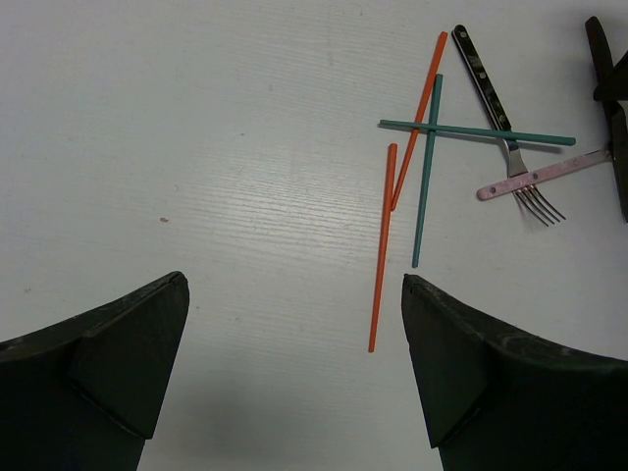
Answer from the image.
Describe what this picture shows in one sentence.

Two dark gripper fingers reach over a pale tabletop where orange and green sticks, a fork and other utensils lie scattered towards the upper right.

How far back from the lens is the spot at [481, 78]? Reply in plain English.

Roughly 36.7cm.

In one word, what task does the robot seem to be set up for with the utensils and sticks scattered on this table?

Sorting

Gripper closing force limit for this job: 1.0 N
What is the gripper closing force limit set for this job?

1.0 N

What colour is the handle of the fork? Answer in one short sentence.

The fork's handle is black.

